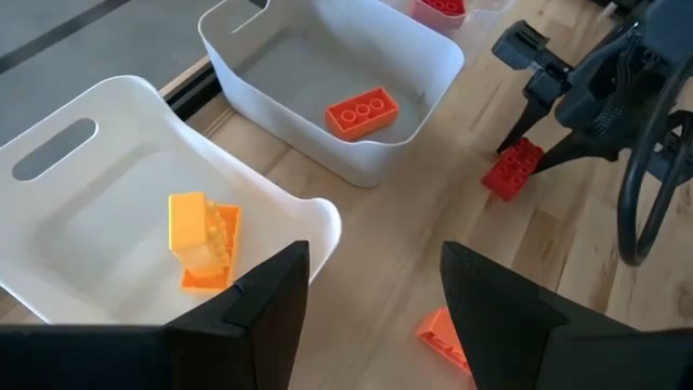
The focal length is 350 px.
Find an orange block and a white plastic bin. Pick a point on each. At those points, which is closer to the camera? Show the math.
Orange block: pixel (360, 115), depth: about 32.7 cm
White plastic bin: pixel (316, 50), depth: about 38.3 cm
Comparison: 32.7 < 38.3
Closer: orange block
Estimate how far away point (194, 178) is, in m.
0.298
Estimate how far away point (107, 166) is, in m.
0.277
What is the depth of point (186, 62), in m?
1.456
